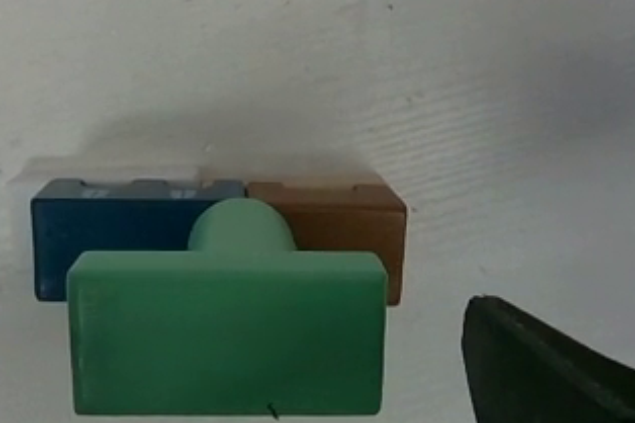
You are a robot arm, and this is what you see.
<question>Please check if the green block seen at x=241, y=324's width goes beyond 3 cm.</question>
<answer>yes</answer>
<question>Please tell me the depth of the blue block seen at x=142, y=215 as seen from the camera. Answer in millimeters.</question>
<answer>223 mm from the camera.</answer>
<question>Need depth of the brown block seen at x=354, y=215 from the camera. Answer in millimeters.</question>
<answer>The depth is 224 mm.</answer>
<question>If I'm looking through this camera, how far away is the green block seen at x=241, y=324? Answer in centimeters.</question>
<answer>Looks like 15.9 cm.</answer>
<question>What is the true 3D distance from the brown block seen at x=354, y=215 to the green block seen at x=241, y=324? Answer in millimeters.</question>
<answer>76 mm or so.</answer>
